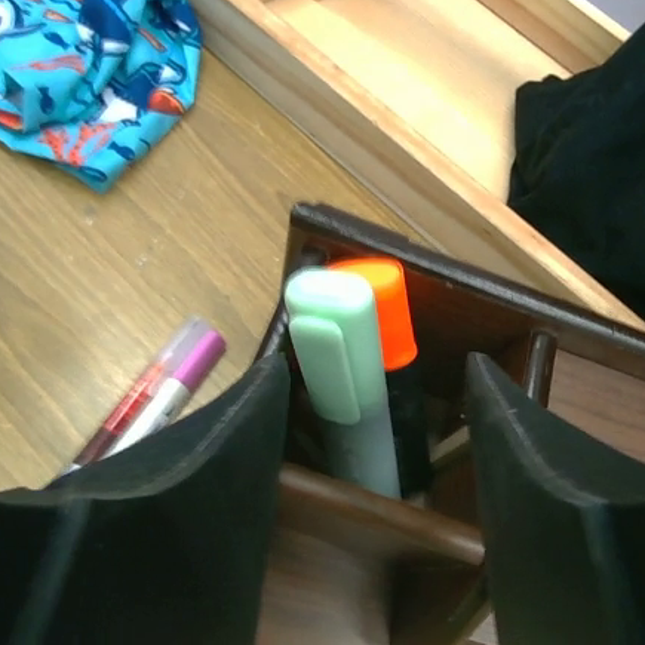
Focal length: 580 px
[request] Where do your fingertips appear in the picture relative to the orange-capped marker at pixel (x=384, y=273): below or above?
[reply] below
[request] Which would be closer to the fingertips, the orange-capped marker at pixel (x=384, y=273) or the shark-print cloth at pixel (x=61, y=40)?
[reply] the orange-capped marker
